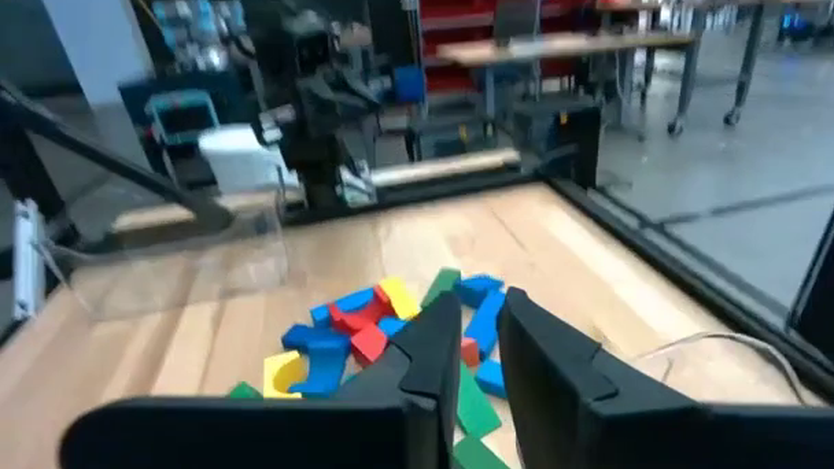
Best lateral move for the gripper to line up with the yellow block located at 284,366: left.
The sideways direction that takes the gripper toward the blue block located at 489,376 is right.
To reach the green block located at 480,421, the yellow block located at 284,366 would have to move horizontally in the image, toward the right.
